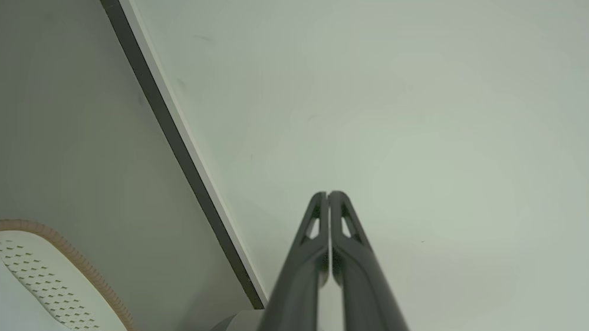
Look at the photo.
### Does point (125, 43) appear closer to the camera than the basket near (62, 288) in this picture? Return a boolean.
false

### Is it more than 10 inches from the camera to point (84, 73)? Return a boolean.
true

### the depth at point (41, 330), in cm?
roughly 38.4 centimetres

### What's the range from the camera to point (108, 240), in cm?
roughly 55.8 centimetres

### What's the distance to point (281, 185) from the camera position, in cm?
roughly 75.2 centimetres

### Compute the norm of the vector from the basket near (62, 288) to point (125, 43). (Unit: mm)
roughly 510 millimetres

